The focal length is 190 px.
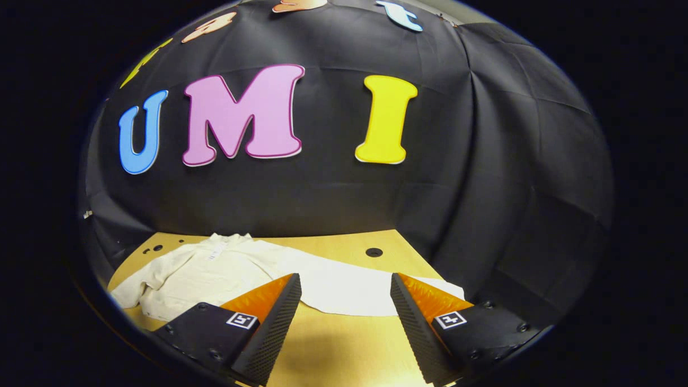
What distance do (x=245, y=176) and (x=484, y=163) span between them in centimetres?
80.3

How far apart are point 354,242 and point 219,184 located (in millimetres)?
480

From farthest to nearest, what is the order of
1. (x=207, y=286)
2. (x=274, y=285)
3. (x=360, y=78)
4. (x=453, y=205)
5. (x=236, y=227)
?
1. (x=453, y=205)
2. (x=236, y=227)
3. (x=360, y=78)
4. (x=207, y=286)
5. (x=274, y=285)

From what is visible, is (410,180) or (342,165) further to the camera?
(410,180)

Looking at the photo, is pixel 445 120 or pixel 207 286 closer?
pixel 207 286

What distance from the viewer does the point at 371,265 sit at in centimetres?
45.0

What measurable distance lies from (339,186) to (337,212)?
10.5 centimetres

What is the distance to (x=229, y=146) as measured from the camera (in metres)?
0.400

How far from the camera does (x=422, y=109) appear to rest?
491 millimetres

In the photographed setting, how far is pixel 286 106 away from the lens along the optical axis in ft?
1.330

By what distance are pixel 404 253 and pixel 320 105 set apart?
543 millimetres

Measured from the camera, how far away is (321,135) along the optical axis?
459 mm

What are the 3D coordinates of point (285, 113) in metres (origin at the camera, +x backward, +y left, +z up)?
(-0.411, 0.152, 0.237)

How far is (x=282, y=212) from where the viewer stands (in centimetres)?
54.4

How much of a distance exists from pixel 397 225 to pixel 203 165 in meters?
0.703

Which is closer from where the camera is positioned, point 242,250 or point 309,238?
point 242,250

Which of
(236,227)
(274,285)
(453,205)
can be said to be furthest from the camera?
(453,205)

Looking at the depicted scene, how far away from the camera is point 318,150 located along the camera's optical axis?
1.552 ft

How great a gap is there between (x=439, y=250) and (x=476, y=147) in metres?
0.498

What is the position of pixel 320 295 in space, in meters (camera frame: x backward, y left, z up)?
(-0.337, 0.051, -0.254)

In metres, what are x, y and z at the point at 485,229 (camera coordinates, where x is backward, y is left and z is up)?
(-0.500, -0.523, -0.147)

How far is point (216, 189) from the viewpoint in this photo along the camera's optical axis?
454 mm

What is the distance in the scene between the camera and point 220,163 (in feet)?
1.370
